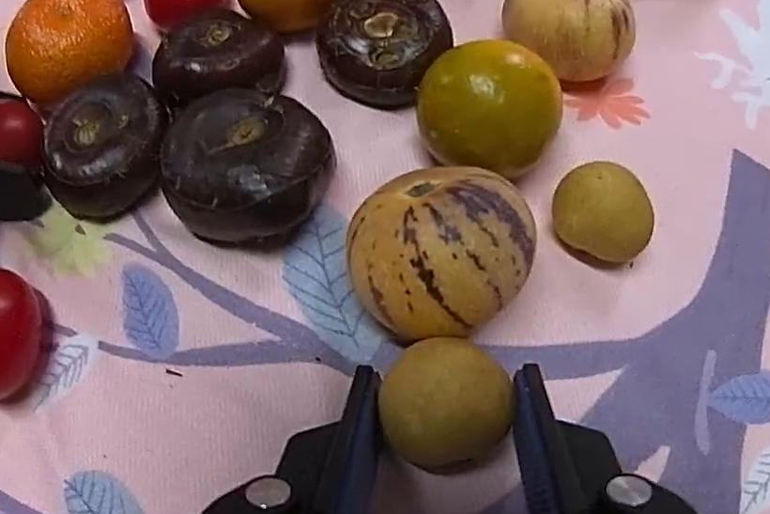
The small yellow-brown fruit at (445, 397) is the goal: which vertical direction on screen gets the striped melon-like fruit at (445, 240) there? down
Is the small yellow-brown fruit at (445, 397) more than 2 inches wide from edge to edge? Nope
